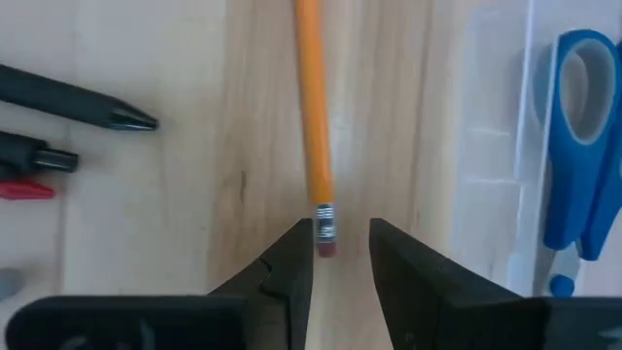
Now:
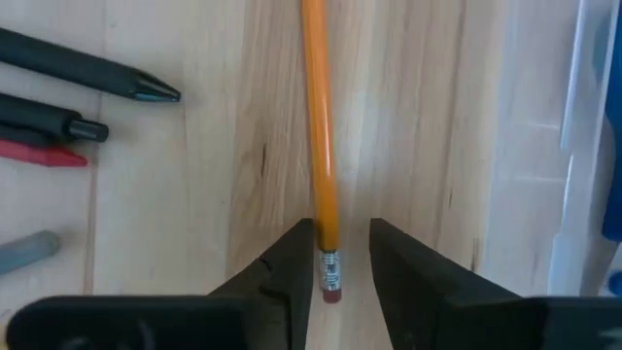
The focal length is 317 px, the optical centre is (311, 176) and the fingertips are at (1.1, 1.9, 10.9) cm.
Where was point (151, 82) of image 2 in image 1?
[127, 110]
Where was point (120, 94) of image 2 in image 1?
[92, 123]
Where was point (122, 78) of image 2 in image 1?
[96, 107]
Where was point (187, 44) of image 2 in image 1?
[163, 71]
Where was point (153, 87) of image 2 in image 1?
[128, 116]
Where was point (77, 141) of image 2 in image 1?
[43, 171]
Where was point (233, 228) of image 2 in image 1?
[214, 254]
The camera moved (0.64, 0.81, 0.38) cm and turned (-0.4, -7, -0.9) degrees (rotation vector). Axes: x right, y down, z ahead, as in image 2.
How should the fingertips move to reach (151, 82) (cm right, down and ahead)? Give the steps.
Match in image 1: (127, 110)
Lens distortion: small
Without the rotation = (127, 110) rotated by (0.4, 7, 0.9) degrees = (176, 109)
Disparity in y = 109 - 82 = 27 px
Pixels from centre = 109 - 176 = -67 px
Depth = (focal length * move down - pixels from centre * move ahead) / disparity = (317 * 0.81 - (-67) * 0.38) / 27 = (256.77 - (-25.46)) / 27 = 282.23 / 27 = 10.5 cm
Right of the camera = (x - centre x) * depth / focal length = (151 - 311) * 10.5 / 317 = -5.3 cm
Down from the camera = (y - centre y) * depth / focal length = (82 - 176) * 10.5 / 317 = -3.1 cm
Offset = (right, down, depth) - fingertips = (-5.3, -3.1, 10.5) - (1.1, 1.9, 10.9) = (-6.4, -5.0, -0.4) cm
Is that point where the fingertips would close? no
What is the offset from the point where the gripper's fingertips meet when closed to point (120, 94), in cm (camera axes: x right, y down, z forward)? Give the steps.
Match in image 1: (92, 123)
Lens distortion: small
Without the rotation = (92, 123) rotated by (0.4, 7, 0.9) degrees = (146, 122)
Disparity in y = 122 - 94 = 28 px
Pixels from centre = 122 - 176 = -54 px
Depth = (focal length * move down - pixels from centre * move ahead) / disparity = (317 * 0.81 - (-54) * 0.38) / 28 = (256.77 - (-20.52)) / 28 = 277.29 / 28 = 9.9 cm
Right of the camera = (x - centre x) * depth / focal length = (120 - 311) * 9.9 / 317 = -6.0 cm
Down from the camera = (y - centre y) * depth / focal length = (94 - 176) * 9.9 / 317 = -2.6 cm
Offset = (right, down, depth) - fingertips = (-6.0, -2.6, 9.9) - (1.1, 1.9, 10.9) = (-7.1, -4.5, -1.0) cm
Is that point where the fingertips would close? no
